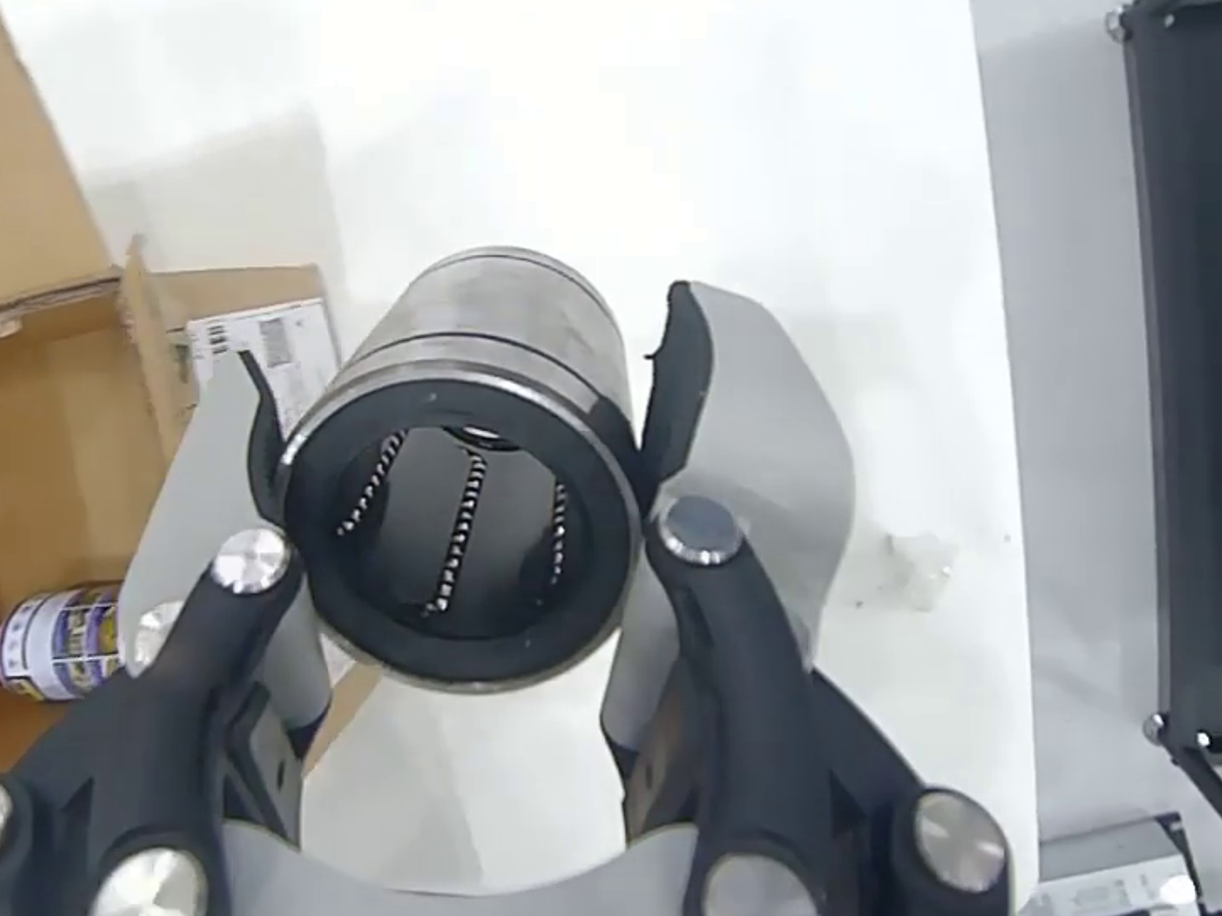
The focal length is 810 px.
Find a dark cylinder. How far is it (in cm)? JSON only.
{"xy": [460, 485], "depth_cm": 12.7}
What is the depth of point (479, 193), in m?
0.427
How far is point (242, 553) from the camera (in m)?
0.090
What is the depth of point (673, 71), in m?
0.394
